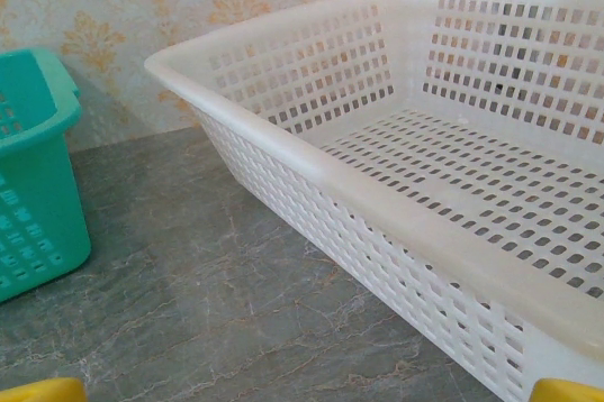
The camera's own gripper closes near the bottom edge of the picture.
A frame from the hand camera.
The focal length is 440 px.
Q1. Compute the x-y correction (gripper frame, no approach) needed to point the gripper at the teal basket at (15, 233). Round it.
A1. Left 17 cm, down 4 cm

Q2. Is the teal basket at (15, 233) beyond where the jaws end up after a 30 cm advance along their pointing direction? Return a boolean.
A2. False

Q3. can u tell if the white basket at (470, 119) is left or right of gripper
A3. Right

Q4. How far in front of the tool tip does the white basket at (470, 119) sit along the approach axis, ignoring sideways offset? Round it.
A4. 30 cm

